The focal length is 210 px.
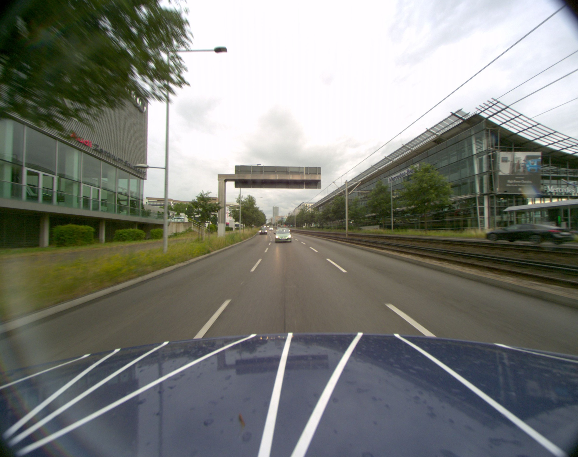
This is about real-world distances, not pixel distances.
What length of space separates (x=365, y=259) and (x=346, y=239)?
48.7 feet

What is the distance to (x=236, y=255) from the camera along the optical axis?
42.8ft

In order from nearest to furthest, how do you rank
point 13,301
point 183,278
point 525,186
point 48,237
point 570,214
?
point 13,301 < point 183,278 < point 48,237 < point 525,186 < point 570,214

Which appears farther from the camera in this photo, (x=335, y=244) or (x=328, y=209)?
(x=328, y=209)

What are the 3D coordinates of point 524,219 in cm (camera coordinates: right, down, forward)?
(4379, -169, 3791)

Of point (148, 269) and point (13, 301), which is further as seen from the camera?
point (148, 269)

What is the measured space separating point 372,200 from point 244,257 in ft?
126

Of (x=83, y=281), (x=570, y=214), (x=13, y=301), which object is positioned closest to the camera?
(x=13, y=301)

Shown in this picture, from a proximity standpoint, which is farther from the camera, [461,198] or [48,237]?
[461,198]

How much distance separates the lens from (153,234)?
25.3 metres

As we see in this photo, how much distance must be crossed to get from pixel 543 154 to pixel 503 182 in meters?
10.7

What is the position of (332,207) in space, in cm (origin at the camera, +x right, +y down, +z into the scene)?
(1420, -678, 6719)

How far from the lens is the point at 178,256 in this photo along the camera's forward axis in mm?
9658

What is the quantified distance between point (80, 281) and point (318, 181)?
21811 mm

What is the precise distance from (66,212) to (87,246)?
10.3 feet

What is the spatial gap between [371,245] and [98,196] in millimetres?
28727

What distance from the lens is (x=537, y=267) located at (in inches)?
260

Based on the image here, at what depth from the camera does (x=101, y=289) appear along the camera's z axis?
5474 mm

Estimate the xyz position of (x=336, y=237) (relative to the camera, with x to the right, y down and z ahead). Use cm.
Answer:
(658, 122, 2824)

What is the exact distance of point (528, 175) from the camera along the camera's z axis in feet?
118

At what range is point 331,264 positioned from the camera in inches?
341

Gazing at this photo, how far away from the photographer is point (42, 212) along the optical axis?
13.5 metres

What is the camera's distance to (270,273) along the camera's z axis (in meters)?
7.79
